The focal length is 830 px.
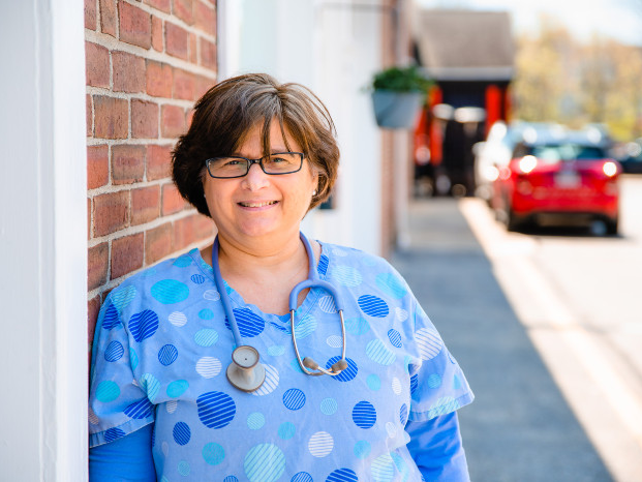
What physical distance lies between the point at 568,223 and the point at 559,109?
48492 mm

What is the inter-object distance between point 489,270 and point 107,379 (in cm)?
838

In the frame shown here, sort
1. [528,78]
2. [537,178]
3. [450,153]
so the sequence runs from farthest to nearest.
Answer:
[528,78]
[450,153]
[537,178]

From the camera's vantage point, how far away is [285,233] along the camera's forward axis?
5.67 feet

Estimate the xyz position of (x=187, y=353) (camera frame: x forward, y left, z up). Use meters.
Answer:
(1.54, 0.25, -0.21)

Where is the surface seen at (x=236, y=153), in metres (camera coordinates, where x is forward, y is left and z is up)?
(1.66, 0.17, 0.17)

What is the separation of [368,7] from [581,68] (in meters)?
53.4

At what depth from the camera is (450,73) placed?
29.0m

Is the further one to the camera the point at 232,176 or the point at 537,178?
the point at 537,178

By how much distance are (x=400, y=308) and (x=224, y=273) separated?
38cm

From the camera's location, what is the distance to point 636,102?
51747mm

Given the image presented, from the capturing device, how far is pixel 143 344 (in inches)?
61.0

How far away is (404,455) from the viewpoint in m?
1.75

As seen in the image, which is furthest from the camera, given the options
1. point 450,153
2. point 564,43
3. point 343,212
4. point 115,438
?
point 564,43

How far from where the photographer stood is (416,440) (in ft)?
6.06

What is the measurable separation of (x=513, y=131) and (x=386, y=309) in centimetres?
1399

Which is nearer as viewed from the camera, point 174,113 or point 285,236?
point 285,236

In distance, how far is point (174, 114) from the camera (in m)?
2.21

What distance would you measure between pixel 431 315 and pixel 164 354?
18.8ft

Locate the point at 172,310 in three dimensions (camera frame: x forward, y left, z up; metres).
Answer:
(1.59, 0.29, -0.13)

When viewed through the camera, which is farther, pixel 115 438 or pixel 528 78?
pixel 528 78

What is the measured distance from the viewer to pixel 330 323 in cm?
166

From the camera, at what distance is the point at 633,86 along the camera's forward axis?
5256 cm
